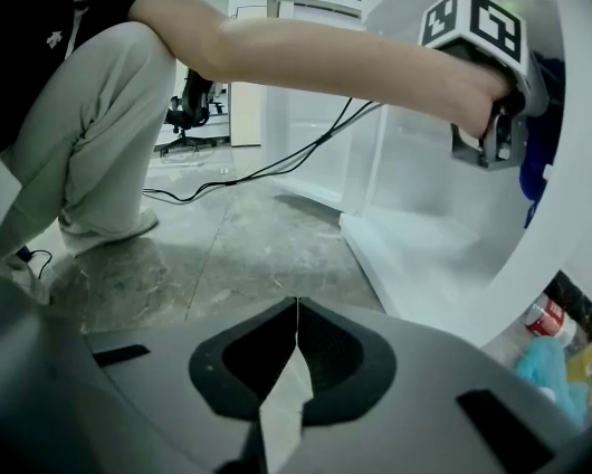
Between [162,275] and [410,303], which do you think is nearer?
[410,303]

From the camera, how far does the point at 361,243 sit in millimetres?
257

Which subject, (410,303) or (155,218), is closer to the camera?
(410,303)

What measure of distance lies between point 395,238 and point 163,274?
392 millimetres

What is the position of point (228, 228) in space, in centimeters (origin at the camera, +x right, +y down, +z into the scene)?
(-15.3, -1.7, 36.5)

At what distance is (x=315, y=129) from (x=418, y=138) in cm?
21.2

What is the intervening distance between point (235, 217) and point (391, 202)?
1.160 ft

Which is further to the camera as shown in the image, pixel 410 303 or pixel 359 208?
pixel 359 208

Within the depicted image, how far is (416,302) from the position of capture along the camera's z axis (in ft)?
0.559

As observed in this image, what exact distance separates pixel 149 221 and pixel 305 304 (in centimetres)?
46.4

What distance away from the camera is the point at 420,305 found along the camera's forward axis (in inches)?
6.52

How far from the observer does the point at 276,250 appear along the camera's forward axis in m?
0.308

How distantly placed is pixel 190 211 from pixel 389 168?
500 millimetres

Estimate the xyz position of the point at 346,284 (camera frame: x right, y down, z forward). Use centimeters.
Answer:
(7.6, 7.2, 24.7)

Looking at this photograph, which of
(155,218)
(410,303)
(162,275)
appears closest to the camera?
(410,303)

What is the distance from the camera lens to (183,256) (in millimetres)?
285

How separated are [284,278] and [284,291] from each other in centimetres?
2.3

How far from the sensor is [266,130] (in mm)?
391

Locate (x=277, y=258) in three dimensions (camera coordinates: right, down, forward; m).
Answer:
(-0.032, 0.038, 0.292)

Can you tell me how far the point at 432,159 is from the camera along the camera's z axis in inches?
9.34

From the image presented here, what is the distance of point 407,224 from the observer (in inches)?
10.53

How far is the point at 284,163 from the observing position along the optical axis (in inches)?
17.08

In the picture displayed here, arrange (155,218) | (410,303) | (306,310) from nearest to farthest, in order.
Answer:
(306,310) < (410,303) < (155,218)
